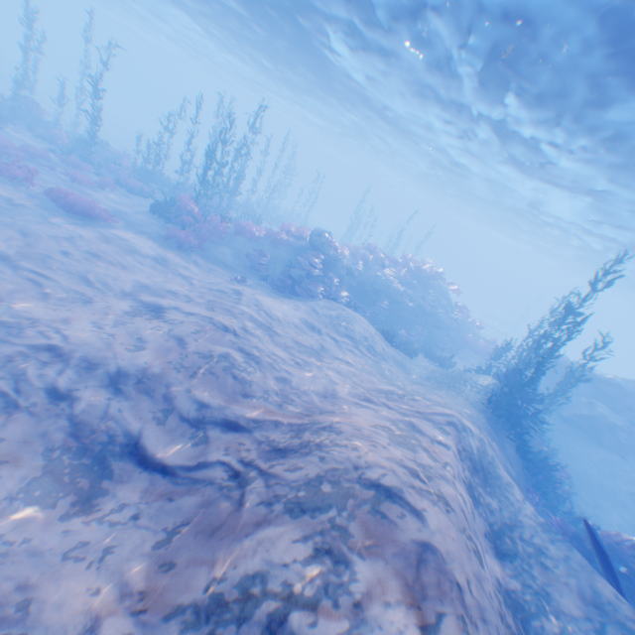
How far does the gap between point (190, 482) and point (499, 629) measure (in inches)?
182

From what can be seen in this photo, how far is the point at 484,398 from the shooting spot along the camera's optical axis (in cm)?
1295

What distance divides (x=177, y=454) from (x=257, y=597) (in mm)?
3074

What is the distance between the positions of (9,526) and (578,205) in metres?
30.2

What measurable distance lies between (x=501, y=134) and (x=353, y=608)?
2173 cm

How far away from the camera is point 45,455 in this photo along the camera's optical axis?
4.95 m

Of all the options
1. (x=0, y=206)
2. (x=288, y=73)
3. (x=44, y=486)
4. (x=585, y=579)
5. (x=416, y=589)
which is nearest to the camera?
(x=416, y=589)

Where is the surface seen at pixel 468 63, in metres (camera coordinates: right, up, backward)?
(6.14, 10.28, -12.88)

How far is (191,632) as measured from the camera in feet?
9.76

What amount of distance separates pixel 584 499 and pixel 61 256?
23.8 metres

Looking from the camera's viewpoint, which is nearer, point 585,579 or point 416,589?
point 416,589

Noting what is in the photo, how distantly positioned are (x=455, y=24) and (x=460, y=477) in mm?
14382

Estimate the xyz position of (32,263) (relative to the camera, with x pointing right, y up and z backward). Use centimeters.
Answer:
(-874, 166, -973)

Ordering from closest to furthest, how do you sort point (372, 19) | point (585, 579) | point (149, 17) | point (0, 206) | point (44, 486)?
point (44, 486) < point (585, 579) < point (0, 206) < point (372, 19) < point (149, 17)

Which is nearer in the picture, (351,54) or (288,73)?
(351,54)

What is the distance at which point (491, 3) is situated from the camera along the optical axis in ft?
30.8

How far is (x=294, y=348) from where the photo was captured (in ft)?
36.3

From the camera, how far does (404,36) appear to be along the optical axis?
13.4 metres

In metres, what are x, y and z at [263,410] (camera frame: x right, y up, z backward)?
(-1.20, -2.06, -7.04)

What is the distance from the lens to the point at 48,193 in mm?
14195

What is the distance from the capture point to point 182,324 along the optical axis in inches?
348

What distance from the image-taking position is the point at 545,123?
14125mm

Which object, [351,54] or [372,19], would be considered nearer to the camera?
[372,19]
